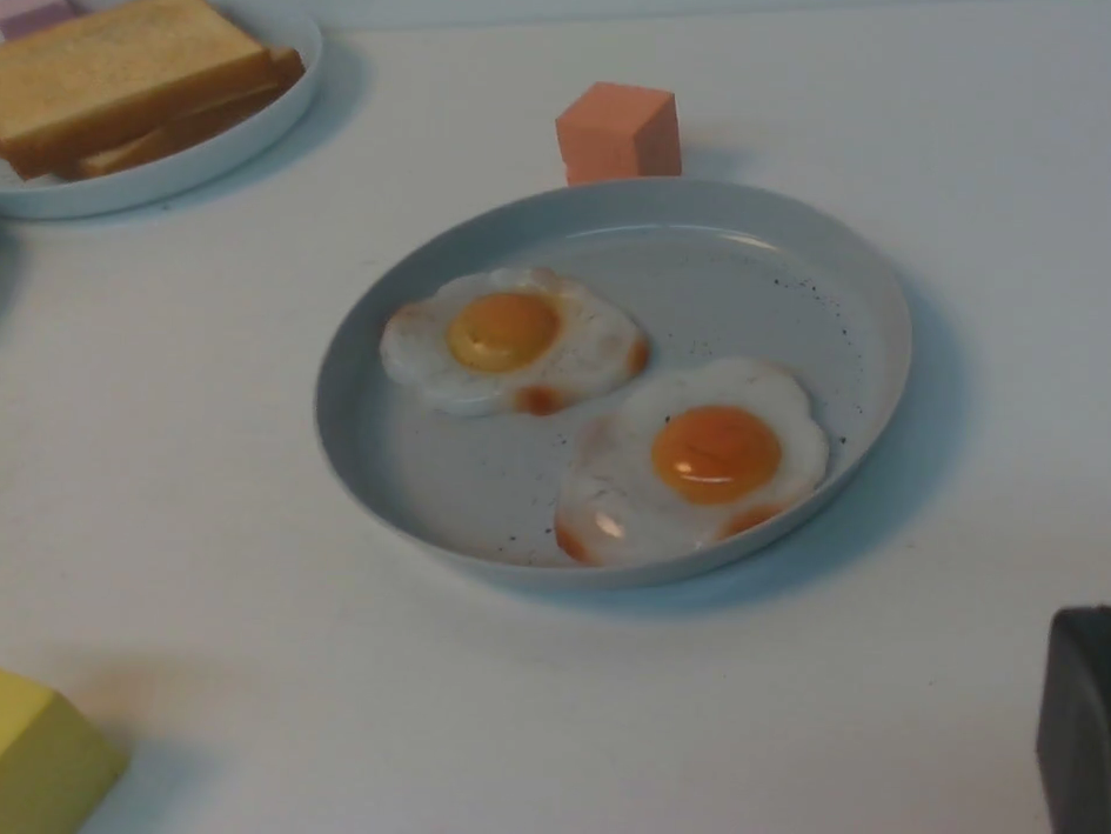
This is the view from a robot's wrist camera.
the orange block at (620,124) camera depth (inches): 16
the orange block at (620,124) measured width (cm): 5
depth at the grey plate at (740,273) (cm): 38
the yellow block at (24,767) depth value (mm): 236
